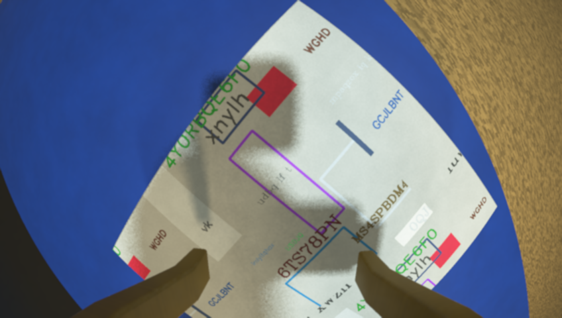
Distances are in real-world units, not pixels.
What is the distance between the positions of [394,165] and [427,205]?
3.3cm

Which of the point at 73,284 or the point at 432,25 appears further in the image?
the point at 432,25

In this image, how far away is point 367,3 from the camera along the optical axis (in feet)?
0.549

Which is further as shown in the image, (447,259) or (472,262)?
(472,262)

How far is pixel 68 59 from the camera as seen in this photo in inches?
7.08

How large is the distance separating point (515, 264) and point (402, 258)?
25.9 cm

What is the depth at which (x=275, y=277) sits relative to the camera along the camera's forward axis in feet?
0.414

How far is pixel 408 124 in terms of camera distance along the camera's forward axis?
0.377 ft

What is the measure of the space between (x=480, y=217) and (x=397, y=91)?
0.335ft

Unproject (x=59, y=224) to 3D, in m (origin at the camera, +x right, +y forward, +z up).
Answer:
(-0.271, 0.201, -0.081)

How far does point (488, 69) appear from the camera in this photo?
2.782 ft

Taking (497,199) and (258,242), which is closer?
(258,242)

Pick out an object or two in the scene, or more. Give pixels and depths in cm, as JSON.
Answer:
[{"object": "box", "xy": [306, 183], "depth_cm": 12.0}]

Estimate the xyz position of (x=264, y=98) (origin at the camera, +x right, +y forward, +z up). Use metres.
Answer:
(-0.008, 0.116, 0.030)

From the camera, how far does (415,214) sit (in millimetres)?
120

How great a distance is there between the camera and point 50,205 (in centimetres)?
19.9

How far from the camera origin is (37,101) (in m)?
0.186

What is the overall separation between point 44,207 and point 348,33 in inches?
15.48
